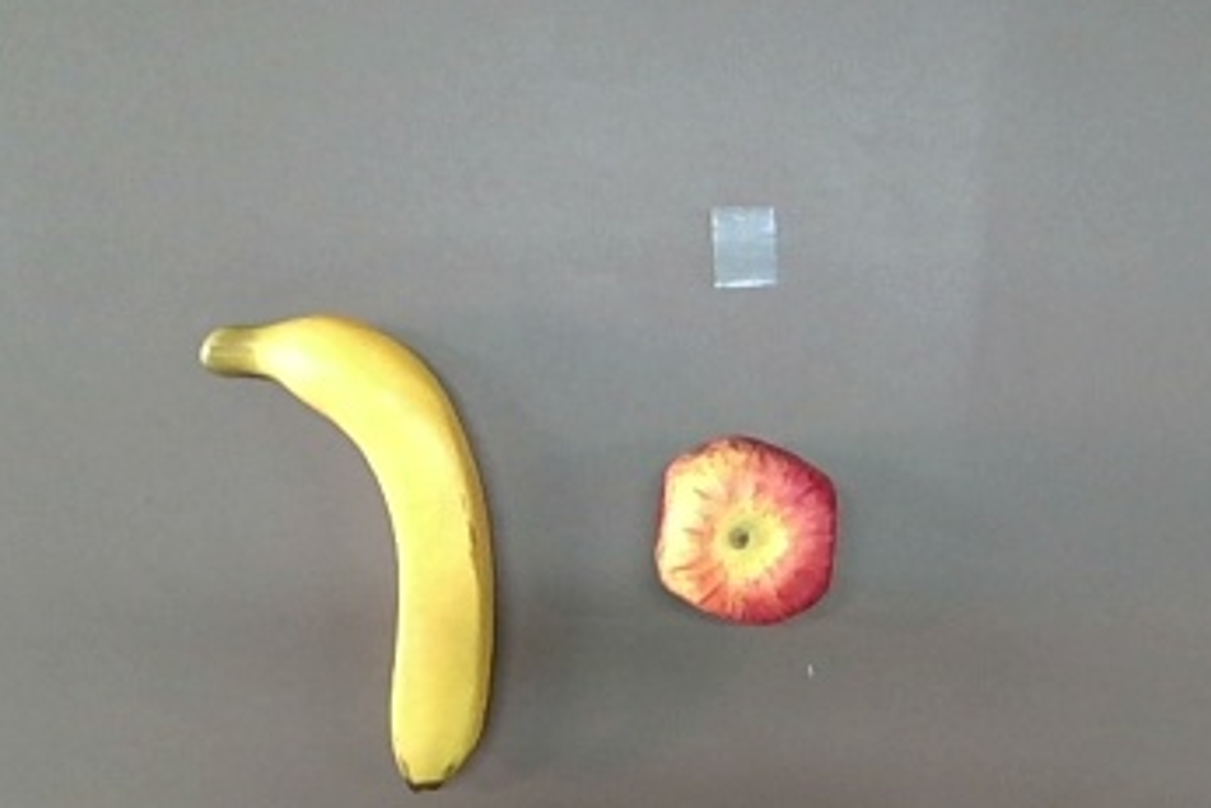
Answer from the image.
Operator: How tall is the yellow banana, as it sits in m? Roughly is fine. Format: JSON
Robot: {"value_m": 0.04}
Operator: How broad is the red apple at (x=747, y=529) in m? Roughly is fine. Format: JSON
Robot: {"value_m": 0.06}
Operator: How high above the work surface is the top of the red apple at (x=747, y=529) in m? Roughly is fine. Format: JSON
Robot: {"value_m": 0.06}
